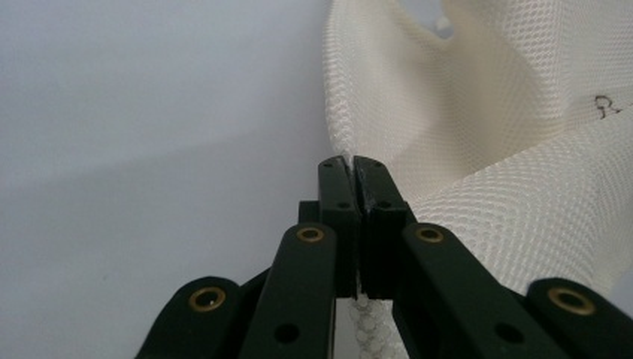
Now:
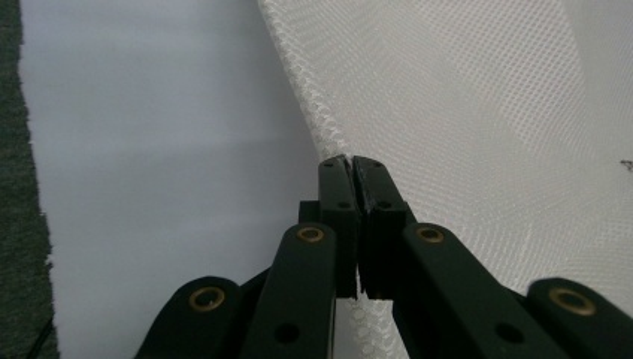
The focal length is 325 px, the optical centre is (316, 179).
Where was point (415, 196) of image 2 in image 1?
hidden
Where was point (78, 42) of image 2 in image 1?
out of view
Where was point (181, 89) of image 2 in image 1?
out of view
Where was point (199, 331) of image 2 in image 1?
on the gripper
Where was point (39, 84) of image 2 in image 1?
out of view
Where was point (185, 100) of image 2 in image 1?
out of view
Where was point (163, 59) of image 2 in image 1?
out of view
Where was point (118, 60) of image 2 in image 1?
out of view
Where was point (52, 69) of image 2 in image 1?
out of view
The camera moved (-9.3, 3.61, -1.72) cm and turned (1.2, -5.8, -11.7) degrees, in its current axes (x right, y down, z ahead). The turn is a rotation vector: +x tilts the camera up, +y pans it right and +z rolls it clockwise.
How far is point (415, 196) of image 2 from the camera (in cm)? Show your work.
Same point in image 1: hidden, so can't triangulate
Depth ≈ 17.7 cm
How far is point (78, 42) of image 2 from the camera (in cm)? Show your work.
Same point in image 1: out of view, so can't triangulate
Depth ≈ 13.6 cm
